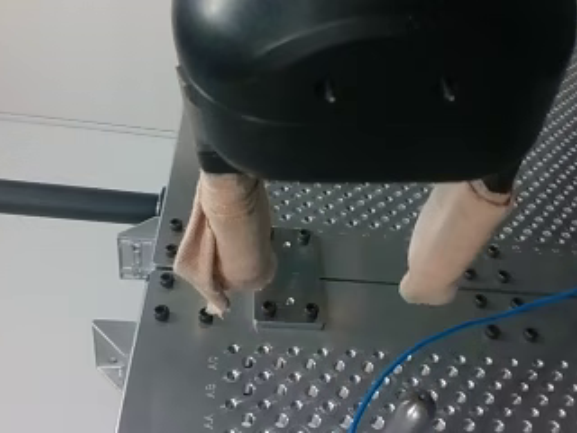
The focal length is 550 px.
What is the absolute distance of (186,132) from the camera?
54.4cm

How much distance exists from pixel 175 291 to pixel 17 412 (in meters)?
0.85

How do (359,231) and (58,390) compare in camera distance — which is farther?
(58,390)

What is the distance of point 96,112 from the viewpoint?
164.9 centimetres

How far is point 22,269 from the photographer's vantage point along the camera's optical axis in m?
1.31

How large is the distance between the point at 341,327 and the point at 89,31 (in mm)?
1351

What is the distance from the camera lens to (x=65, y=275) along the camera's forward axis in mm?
1311

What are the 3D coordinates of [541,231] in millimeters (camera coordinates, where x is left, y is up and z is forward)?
(-241, -15, 512)

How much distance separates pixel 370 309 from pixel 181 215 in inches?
6.75

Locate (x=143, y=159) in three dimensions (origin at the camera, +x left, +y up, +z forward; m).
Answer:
(0.420, 0.164, 1.619)

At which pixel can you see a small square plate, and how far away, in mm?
(289, 278), 412 mm

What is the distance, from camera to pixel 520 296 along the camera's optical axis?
0.44m

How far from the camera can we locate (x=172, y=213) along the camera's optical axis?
454 mm

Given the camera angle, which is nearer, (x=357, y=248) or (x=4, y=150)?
(x=357, y=248)

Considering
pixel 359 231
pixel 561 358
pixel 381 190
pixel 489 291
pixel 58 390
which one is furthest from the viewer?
pixel 58 390

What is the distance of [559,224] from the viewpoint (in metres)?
0.53

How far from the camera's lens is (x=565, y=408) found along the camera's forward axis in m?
0.36

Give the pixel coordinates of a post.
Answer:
(412, 412)

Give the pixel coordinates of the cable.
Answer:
[502, 316]

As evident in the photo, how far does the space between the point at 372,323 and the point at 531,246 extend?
0.19 meters
